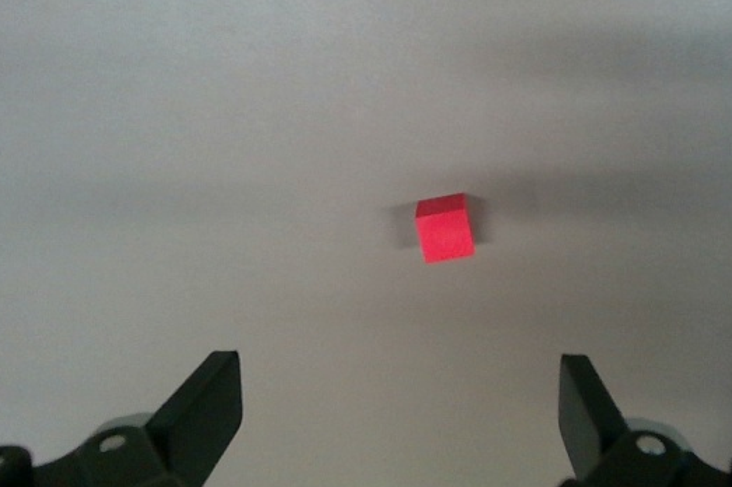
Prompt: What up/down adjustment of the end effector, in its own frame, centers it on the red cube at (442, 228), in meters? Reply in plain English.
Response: Looks like 0.016 m up.

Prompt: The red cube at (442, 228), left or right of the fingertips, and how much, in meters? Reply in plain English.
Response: 0.015 m to the right, roughly.

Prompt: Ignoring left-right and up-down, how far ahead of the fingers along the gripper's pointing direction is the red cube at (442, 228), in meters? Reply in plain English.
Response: 0.193 m along the approach axis.

